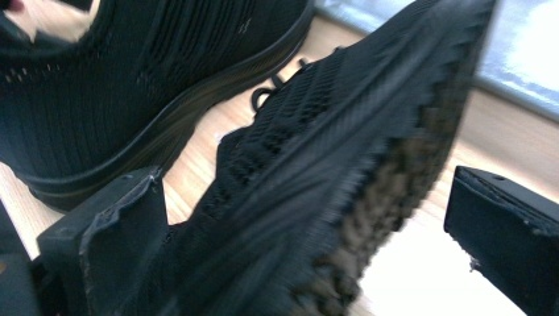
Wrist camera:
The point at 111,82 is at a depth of 15.6 cm.
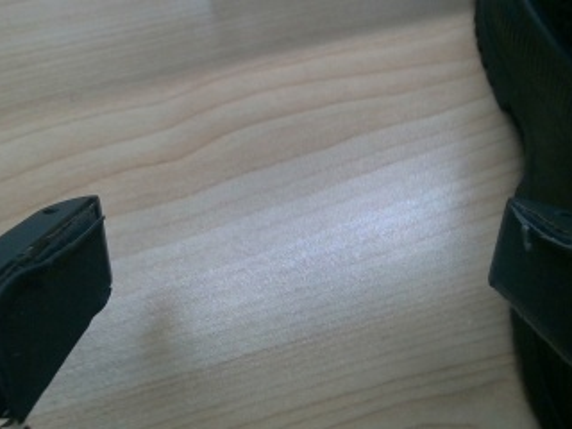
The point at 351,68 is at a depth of 16.2 cm.
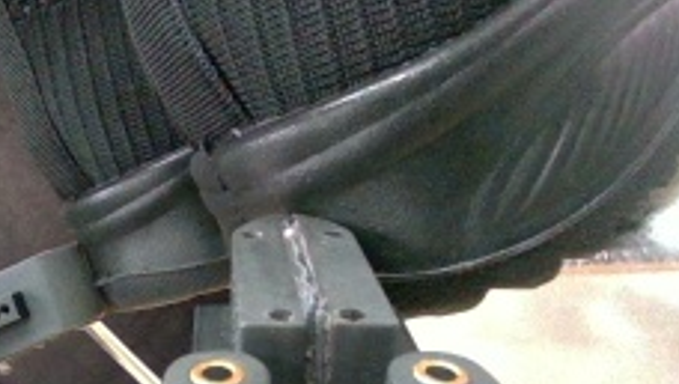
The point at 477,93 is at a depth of 12.9 cm.
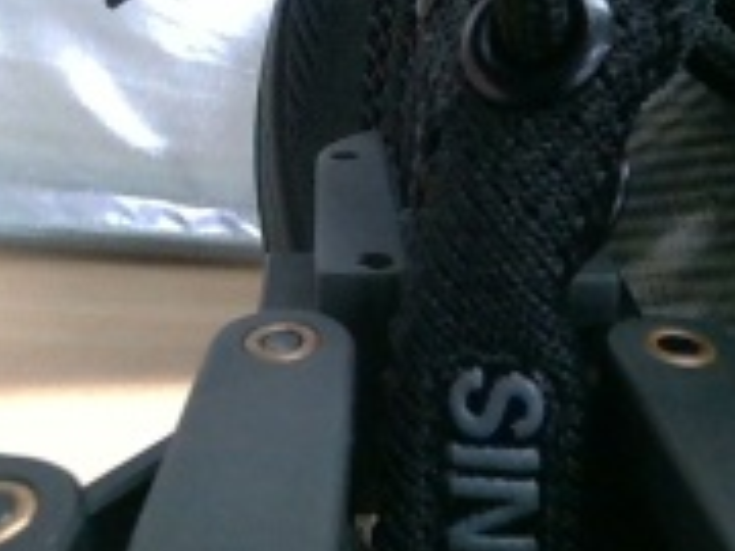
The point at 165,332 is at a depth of 31.1 cm.
